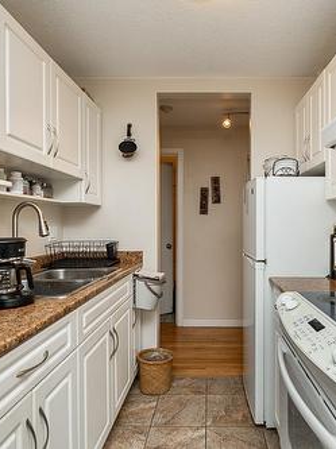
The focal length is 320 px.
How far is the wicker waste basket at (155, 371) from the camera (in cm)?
230.9
